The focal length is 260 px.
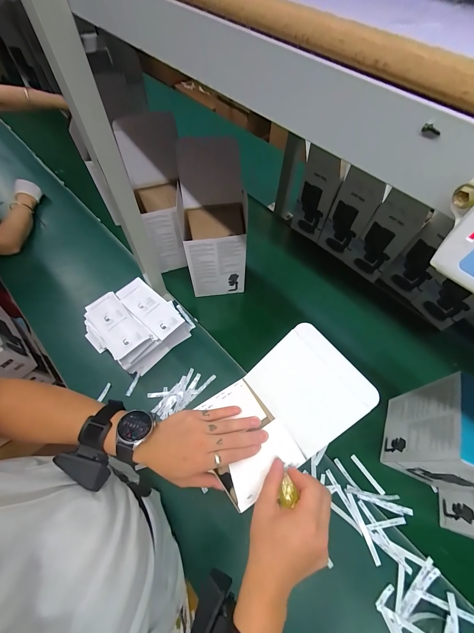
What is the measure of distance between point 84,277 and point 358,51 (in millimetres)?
999

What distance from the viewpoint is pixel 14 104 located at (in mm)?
855

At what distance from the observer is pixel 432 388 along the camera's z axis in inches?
19.57

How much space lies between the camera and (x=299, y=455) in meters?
0.37

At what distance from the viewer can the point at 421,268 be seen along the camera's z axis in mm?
705

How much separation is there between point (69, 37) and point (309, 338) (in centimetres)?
48.4

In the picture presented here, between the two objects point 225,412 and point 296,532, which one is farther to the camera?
point 225,412

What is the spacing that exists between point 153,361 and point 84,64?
55.5 centimetres

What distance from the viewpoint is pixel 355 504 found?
0.53 meters

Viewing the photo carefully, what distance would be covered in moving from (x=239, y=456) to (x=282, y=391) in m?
0.11

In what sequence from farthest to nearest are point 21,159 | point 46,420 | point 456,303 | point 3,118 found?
point 3,118
point 21,159
point 456,303
point 46,420

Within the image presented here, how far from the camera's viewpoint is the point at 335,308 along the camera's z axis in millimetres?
743

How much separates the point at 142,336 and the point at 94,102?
43.3 cm

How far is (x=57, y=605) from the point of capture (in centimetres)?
22.5

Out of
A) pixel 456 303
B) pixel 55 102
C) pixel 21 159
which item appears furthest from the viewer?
pixel 21 159

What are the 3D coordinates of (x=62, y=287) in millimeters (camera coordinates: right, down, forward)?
(-606, -102, 894)

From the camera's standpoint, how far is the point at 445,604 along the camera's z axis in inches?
17.93

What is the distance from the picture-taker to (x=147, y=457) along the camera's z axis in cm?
34.6

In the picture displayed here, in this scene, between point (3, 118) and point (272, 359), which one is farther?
point (3, 118)

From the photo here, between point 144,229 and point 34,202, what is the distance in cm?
60.0

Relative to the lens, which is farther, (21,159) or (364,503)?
(21,159)

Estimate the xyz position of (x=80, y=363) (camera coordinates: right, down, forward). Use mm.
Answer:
(-423, 127, 698)

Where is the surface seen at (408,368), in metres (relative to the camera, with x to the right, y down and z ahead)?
(0.449, 0.137, 0.676)
